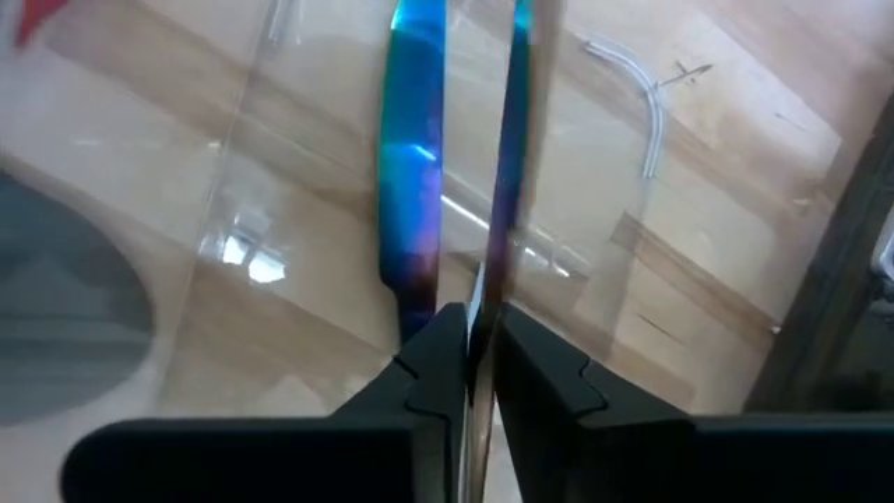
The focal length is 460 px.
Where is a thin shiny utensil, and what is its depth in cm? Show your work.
Pixel: (411, 141)
Edges: (378, 170), (441, 172)
Size in pixels = sqrt((441 - 378)^2 + (172 - 170)^2) = 63 px
Real size ≈ 2.0 cm
Distance = focal length * real size / size in pixels = 460 * 2.0 / 63 = 14.6 cm
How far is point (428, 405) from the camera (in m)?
0.061
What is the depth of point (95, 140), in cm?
12.9
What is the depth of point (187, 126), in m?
0.135
